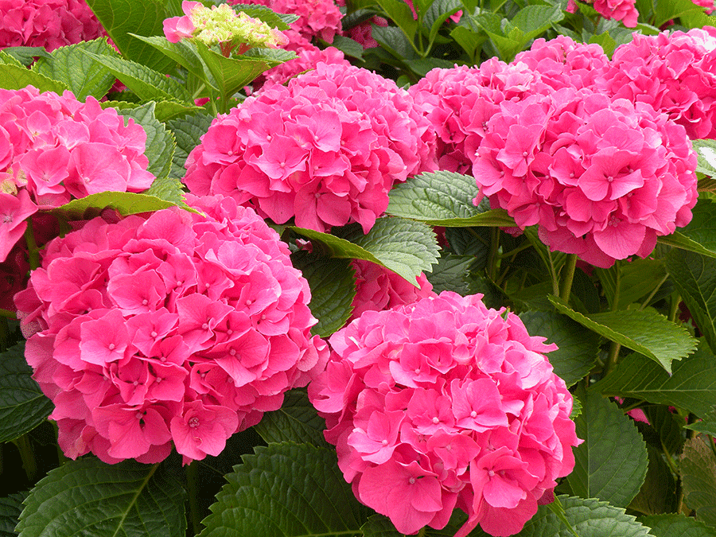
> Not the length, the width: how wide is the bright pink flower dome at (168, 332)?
162 mm
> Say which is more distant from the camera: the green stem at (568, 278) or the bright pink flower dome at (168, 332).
the green stem
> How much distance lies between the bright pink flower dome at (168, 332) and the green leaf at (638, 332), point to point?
348 mm
